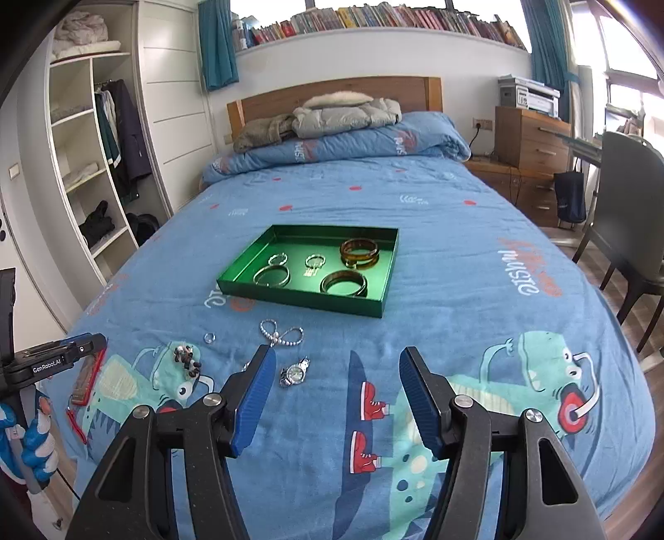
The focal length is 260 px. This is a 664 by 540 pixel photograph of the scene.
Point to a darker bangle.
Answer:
(344,283)

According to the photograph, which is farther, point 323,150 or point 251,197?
point 323,150

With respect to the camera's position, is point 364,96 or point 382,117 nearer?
point 382,117

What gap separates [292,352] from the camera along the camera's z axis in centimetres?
33.6

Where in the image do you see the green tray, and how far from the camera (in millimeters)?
(307, 300), 389 millimeters

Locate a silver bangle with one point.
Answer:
[272,276]

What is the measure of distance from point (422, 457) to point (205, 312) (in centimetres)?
40.6

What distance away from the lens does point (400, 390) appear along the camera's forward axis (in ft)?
0.895

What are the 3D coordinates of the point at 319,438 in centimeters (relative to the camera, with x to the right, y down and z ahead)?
(-2.0, 16.8, 24.1)

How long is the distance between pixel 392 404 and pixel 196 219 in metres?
0.921

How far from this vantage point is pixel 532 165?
48.21 inches

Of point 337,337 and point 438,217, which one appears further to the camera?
point 438,217

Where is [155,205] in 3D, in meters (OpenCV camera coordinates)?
(-1.227, -0.522, 1.342)

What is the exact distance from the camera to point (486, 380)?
0.259 metres

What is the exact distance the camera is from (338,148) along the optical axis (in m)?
1.236

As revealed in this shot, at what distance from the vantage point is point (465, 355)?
290mm

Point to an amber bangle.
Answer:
(358, 249)

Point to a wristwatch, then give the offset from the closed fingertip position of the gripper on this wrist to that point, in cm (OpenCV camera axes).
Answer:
(294, 371), offset (-5.6, 7.6, 18.0)

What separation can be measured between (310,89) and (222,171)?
2.823ft

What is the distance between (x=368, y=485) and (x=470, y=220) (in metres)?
0.623

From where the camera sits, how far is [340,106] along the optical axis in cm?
122.9

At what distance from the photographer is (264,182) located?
1.075 m
